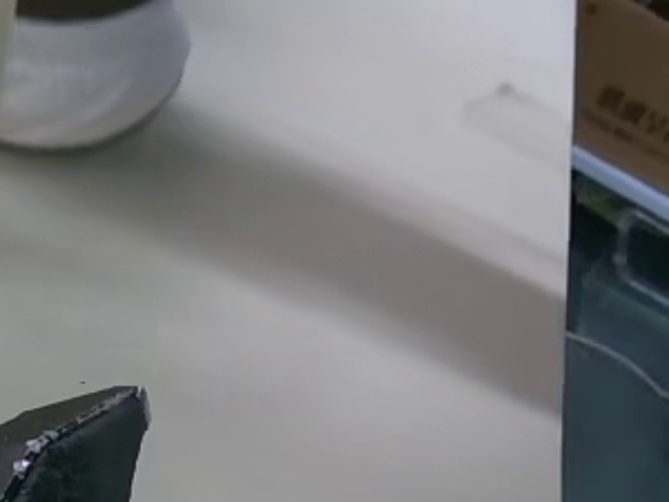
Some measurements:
Q: Determine the additional camera distance of pixel (471, 101) over pixel (422, 280).
a: 24 centimeters b: 12 centimeters
A: b
Q: What's the range from the camera to pixel (518, 449)?
a: 9 centimeters b: 27 centimeters c: 15 centimeters d: 47 centimeters
A: b
Q: Give an estimate of the distance between pixel (255, 295) and pixel (518, 449).
a: 9 centimeters b: 5 centimeters
A: a
